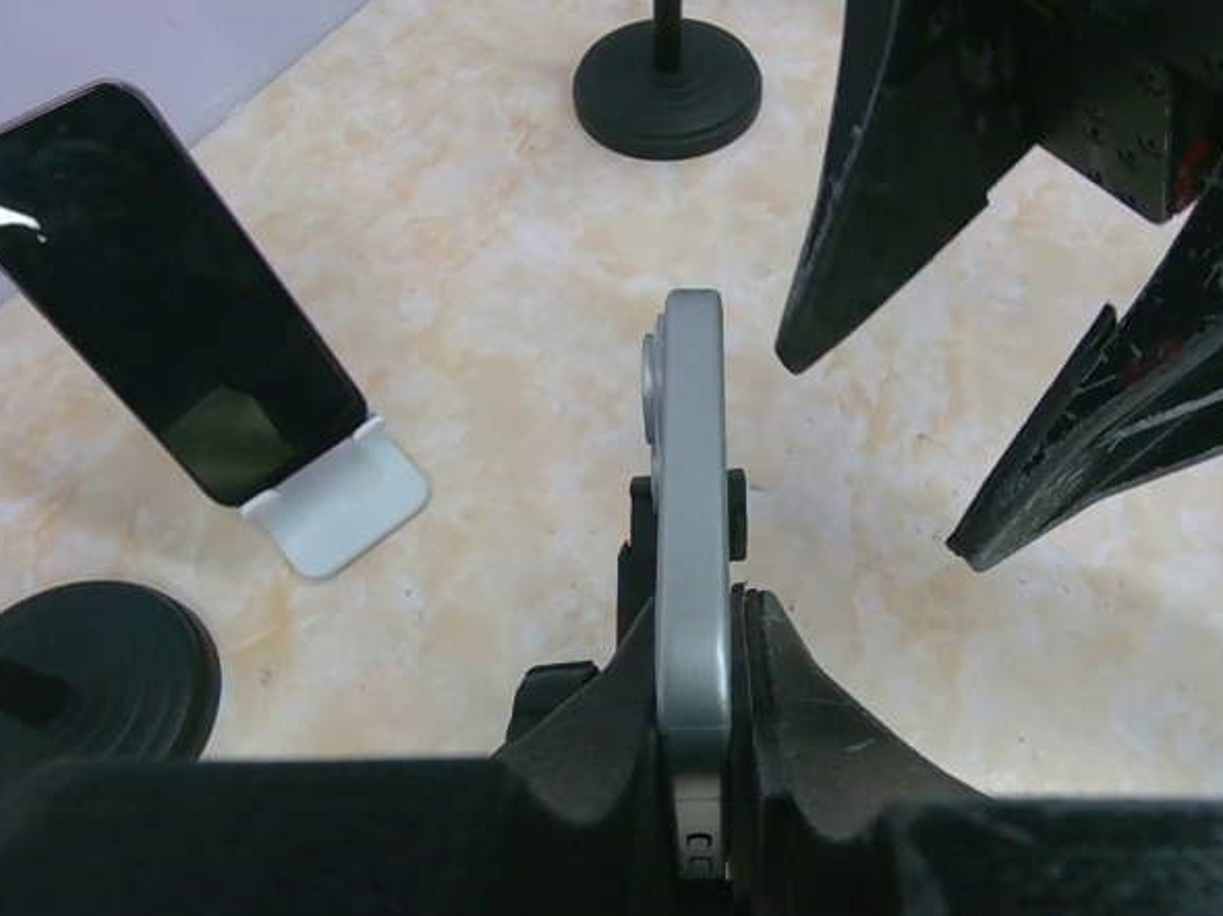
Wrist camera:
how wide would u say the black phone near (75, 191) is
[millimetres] 70 mm
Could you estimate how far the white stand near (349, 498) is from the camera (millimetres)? 401 mm
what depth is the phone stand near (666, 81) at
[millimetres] 521 mm
